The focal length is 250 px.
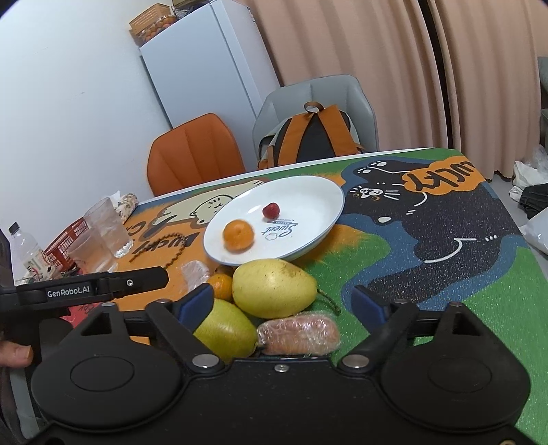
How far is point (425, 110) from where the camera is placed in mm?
1235

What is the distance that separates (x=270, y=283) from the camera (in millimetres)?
218

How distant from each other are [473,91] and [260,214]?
1537mm

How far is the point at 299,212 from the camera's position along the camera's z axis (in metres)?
0.389

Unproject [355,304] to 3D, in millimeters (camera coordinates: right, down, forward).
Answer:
(37, 39, 120)

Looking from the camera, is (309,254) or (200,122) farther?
(200,122)

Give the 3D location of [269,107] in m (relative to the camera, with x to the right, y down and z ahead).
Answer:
(-0.047, -0.457, 0.914)

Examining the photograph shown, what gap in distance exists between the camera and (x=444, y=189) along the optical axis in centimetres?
32.9

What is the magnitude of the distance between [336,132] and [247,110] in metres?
0.563

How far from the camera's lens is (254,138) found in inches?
36.81

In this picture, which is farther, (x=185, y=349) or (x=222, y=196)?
(x=222, y=196)

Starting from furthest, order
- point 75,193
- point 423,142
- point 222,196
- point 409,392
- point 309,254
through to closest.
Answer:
point 423,142
point 75,193
point 222,196
point 309,254
point 409,392

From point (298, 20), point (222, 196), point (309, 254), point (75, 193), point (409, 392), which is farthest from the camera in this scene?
point (298, 20)

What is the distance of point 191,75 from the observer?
1.040m

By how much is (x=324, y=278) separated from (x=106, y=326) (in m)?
0.233

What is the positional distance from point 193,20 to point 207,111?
49.3 centimetres

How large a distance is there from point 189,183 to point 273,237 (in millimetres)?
974

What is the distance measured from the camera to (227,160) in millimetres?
1135

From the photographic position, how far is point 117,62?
0.886 m

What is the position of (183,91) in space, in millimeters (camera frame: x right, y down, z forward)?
(-497, -680, 1100)

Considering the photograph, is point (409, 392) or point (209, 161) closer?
point (409, 392)

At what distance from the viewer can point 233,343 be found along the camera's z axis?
19.4 centimetres

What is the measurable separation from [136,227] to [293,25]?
1392 mm
